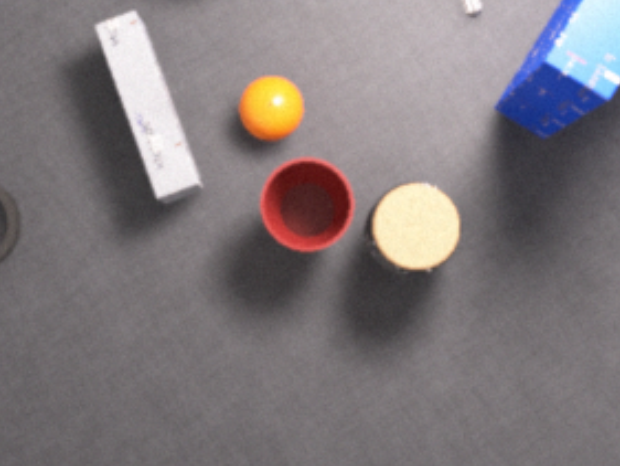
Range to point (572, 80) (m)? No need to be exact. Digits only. 1.1
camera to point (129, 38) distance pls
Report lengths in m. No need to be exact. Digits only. 1.3
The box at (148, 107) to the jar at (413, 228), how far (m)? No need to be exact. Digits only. 0.3
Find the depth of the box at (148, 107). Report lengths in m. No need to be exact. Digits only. 1.3
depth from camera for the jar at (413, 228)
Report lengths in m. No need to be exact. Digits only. 1.2
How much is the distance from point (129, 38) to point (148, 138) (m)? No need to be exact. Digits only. 0.1
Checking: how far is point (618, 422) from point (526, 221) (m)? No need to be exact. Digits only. 0.2
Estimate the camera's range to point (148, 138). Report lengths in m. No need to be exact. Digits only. 1.3
